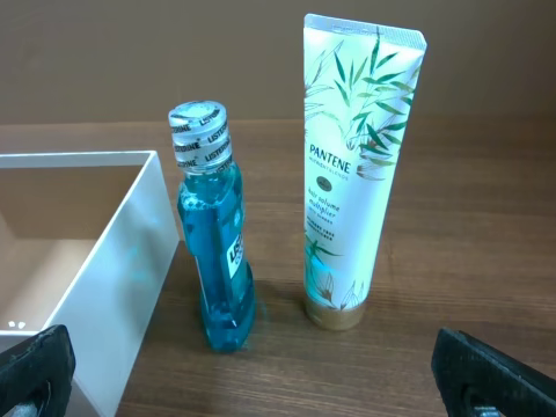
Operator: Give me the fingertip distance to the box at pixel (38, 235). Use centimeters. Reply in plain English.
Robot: 38.2 cm in a straight line.
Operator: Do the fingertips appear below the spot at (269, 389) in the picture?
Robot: No.
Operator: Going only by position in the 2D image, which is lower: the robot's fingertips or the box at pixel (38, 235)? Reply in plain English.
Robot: The robot's fingertips are lower in the 2D image.
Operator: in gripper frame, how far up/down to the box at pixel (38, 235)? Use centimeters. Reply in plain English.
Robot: It's 12.0 cm down.
